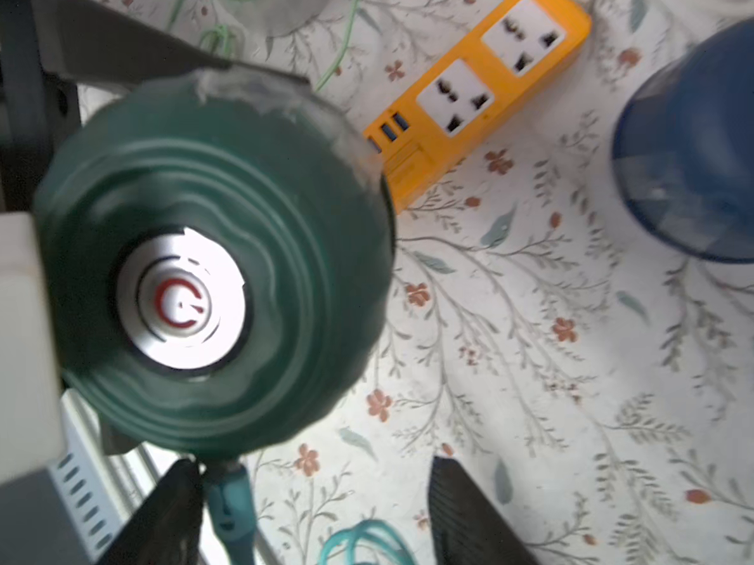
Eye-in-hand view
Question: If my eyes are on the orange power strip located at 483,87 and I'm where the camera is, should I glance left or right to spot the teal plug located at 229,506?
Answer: Left.

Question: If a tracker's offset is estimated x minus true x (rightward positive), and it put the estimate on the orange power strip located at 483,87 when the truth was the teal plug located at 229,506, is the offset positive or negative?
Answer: Positive.

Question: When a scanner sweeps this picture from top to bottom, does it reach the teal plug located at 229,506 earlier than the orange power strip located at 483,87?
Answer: No.

